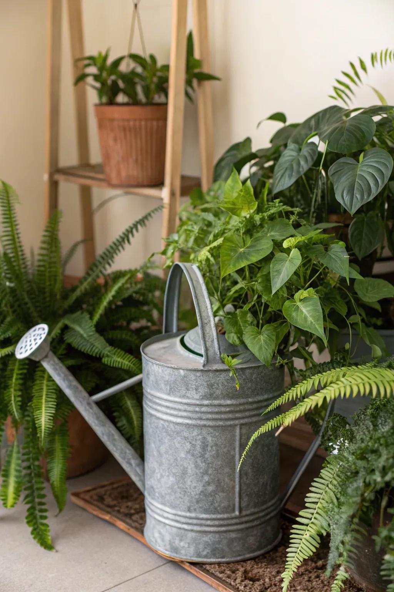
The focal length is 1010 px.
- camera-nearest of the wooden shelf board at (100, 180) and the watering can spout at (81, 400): the watering can spout
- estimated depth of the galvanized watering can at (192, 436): 4.8 feet
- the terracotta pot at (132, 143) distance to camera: 6.1 feet
